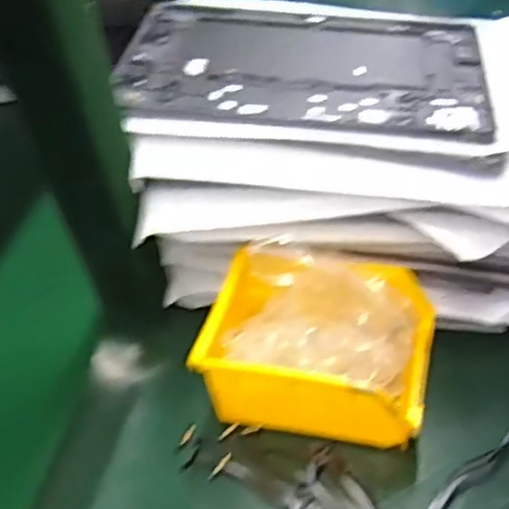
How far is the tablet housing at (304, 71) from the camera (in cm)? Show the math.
Endpoints: (113, 69), (489, 88)
Physical size ≈ 27.1 cm
Apparent size = √((489 - 113)² + (88 - 69)²) = 376 px
Focal length ≈ 680 px
Depth = focal length · physical size / apparent size = 680 · 27.1 / 376 = 49.0 cm
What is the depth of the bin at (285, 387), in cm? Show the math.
Endpoints: (198, 333), (430, 362)
Physical size ≈ 15.2 cm
Apparent size = √((430 - 198)² + (362 - 333)²) = 234 px
Depth = focal length · physical size / apparent size = 680 · 15.2 / 234 = 44.2 cm
